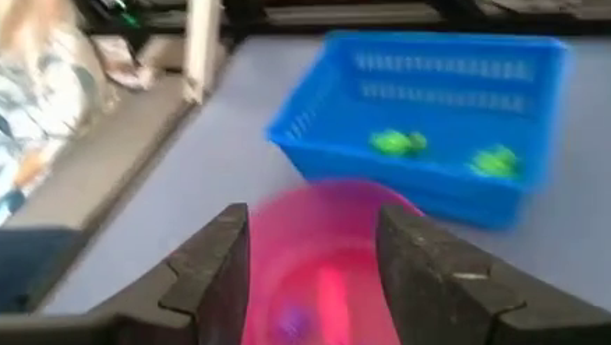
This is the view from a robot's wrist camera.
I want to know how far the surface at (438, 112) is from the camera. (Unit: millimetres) 337 mm
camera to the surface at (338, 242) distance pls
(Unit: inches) 11.1 in
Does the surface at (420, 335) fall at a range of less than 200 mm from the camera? Yes
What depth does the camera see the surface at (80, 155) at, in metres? 1.848 m
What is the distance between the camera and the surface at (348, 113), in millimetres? 357 mm
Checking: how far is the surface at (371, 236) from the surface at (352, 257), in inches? 0.7 in
